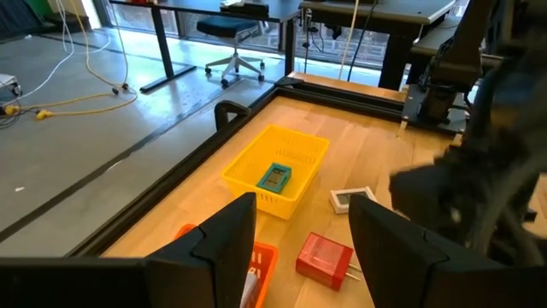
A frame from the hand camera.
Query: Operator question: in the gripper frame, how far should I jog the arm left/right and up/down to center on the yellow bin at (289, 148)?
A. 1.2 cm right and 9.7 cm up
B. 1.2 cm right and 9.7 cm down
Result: B
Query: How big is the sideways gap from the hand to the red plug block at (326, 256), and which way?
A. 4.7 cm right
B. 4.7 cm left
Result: A
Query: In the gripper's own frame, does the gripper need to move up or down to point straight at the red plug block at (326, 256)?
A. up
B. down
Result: B
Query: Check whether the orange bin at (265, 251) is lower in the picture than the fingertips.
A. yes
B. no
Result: A
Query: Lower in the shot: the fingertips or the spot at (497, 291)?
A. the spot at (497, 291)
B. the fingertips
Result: A
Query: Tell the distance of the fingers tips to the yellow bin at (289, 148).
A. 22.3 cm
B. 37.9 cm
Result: B
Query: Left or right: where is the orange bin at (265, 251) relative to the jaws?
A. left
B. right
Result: A
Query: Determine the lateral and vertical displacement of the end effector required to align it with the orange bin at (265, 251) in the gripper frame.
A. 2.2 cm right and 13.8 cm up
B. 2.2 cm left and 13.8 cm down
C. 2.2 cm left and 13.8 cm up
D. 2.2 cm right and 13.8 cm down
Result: B
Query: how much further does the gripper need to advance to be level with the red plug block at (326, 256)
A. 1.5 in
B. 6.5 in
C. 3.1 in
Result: B
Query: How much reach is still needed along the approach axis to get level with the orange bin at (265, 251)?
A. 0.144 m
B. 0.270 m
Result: A
